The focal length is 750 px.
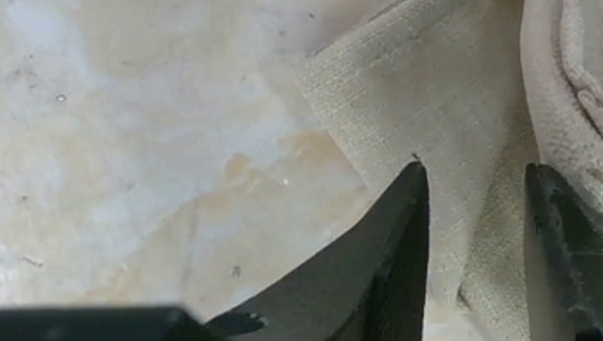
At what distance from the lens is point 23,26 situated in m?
0.183

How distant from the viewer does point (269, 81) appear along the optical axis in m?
0.186

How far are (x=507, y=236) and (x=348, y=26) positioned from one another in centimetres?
6.5

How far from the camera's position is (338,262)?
3.85 inches

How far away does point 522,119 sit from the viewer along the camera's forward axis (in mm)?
171

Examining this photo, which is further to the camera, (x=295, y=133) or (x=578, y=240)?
(x=295, y=133)

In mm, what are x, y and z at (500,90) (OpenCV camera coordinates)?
(47, -19, 170)

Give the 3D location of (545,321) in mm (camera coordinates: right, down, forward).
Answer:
(35, 22, 106)

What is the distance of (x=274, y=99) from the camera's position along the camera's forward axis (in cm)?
18.7

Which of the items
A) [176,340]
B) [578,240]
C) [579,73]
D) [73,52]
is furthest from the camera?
[73,52]

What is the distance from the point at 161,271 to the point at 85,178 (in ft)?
0.092

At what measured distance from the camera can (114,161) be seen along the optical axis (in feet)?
0.618

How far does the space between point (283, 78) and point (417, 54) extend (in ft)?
0.113

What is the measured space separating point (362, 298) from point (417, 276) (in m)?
0.045

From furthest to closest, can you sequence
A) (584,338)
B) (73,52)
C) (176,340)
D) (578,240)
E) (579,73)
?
(73,52)
(579,73)
(578,240)
(584,338)
(176,340)

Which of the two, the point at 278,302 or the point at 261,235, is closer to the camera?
the point at 278,302

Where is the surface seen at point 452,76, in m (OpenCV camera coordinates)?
(0.035, -0.022, 0.171)

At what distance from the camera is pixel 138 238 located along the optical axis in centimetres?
19.1

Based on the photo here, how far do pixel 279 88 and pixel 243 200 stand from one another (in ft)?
0.094

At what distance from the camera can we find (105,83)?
0.608ft

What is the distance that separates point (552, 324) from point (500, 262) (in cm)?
8.5

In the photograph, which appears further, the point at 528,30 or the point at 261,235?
the point at 261,235

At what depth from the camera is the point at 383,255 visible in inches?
3.88
